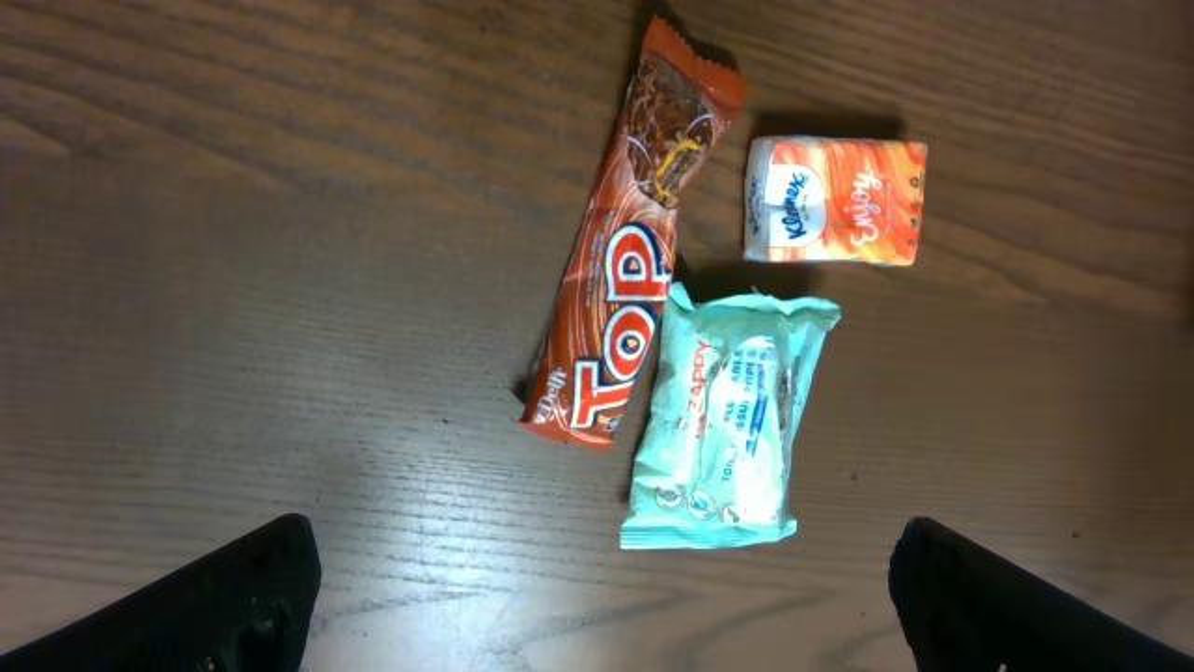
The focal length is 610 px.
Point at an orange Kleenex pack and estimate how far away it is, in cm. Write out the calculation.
Location: (834, 189)
Edge pixels: (747, 197), (923, 203)
Size in pixels = sqrt((923 - 747)^2 + (203 - 197)^2) = 176 px
Physical size: about 7.5 cm
Distance from the camera = focal length * physical size / size in pixels = 610 * 7.5 / 176 = 26.0 cm
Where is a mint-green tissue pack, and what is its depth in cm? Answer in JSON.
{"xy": [739, 344], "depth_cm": 25.5}
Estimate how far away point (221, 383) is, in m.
0.25
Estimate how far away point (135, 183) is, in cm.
22.5
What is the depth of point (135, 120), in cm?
22.0
